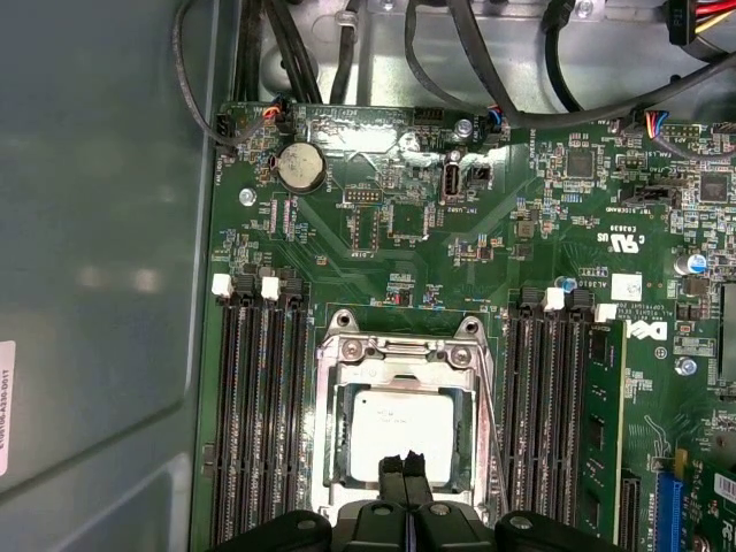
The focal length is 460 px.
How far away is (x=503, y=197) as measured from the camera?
0.656 ft

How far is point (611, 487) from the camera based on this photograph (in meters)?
0.166

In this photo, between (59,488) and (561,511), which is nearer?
(59,488)

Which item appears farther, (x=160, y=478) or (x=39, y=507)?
(x=160, y=478)

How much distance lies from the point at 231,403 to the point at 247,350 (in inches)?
0.96

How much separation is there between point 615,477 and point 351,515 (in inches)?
4.23

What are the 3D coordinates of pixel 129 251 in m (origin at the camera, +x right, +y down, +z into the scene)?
(-0.077, -0.010, 0.147)

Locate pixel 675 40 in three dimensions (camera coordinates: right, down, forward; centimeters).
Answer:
(11.9, -9.3, 17.3)

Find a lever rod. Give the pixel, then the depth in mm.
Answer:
(493, 415), 195 mm

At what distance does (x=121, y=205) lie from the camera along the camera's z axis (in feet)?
0.464

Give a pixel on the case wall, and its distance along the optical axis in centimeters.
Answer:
(105, 289), 13.5 centimeters

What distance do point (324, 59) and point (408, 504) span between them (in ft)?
0.655

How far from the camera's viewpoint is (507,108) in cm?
17.7

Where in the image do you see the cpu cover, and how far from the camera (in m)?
(403, 351), 0.194 m

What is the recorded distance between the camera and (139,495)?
163 millimetres

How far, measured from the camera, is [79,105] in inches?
4.70

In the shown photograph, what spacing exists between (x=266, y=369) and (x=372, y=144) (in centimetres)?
11.0

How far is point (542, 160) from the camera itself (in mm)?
200

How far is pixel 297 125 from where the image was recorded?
205 mm
